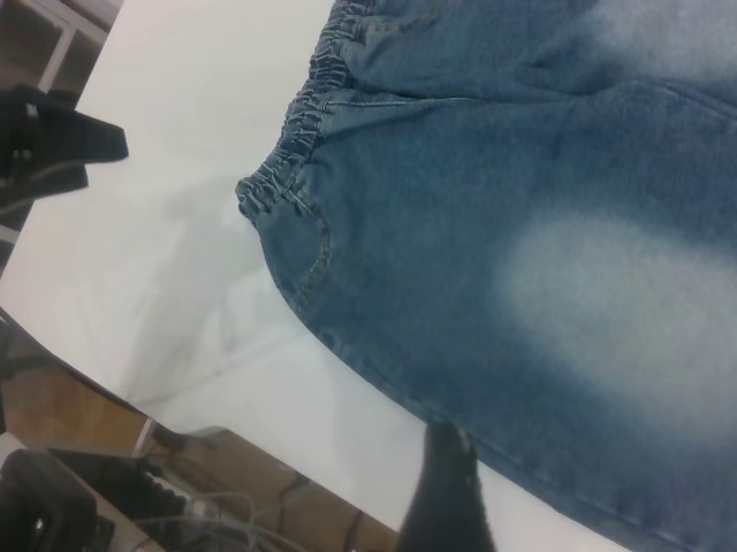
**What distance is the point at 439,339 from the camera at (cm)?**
Roughly 46.1 cm.

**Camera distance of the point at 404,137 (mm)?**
Roughly 538 mm.

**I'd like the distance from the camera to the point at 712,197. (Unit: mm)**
Roughly 395 mm.

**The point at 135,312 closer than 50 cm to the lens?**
No.

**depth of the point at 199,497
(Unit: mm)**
Roughly 1624 mm.

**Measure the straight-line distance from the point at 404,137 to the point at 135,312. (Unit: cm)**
Roughly 31.0 cm.

